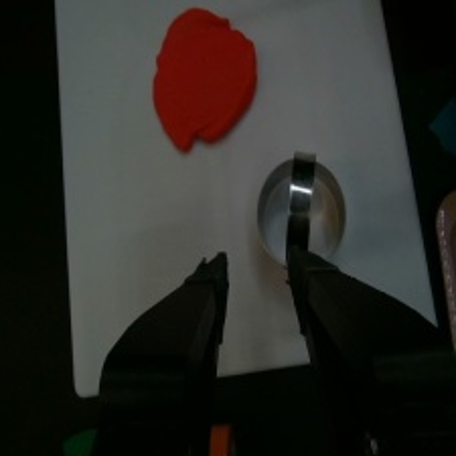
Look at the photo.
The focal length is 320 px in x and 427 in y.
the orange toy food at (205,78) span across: 3.0 in.
